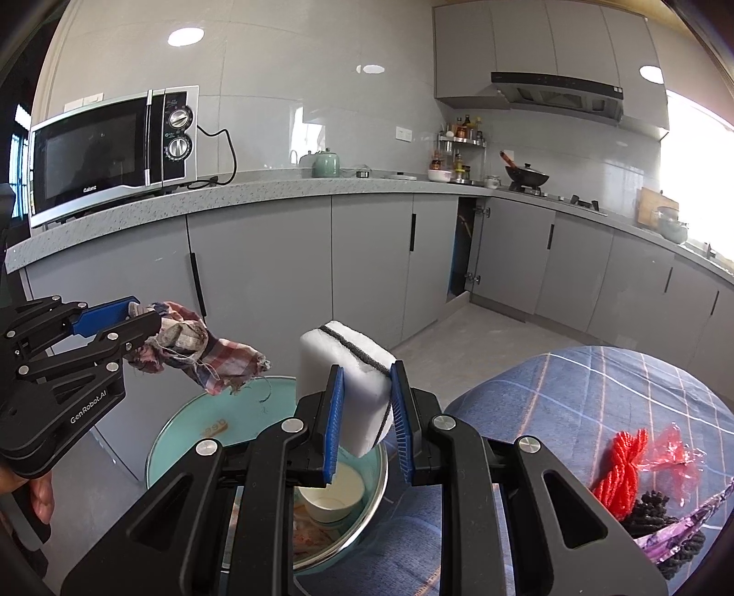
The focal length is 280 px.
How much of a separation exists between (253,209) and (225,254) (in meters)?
0.12

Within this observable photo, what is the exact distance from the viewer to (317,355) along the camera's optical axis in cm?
13.2

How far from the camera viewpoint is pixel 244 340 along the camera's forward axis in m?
0.68

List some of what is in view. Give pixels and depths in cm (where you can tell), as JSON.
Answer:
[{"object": "table", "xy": [257, 190], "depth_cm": 55.5}, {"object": "teal bin", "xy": [184, 440], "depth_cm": 22.5}, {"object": "paper cup", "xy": [328, 498], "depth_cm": 24.0}, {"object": "white sponge", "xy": [349, 381], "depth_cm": 12.3}, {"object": "plastic wrapper", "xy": [675, 452]}]

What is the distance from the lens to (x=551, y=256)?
1383 mm

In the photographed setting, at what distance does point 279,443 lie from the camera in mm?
69

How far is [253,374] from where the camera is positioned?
0.672ft

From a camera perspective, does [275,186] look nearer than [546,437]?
No

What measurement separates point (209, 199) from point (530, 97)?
218.9 cm

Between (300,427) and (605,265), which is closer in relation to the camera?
(300,427)

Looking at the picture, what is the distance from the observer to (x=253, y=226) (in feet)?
1.97

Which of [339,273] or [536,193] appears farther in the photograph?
[536,193]

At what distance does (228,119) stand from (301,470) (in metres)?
1.27

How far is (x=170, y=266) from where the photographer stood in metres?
0.48

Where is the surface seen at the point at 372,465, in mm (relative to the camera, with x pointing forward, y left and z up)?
(232, -9, -153)

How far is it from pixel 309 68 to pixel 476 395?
4.940ft

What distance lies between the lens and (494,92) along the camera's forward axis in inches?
55.53

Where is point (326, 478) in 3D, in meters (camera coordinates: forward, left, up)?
(0.065, 0.010, -0.048)
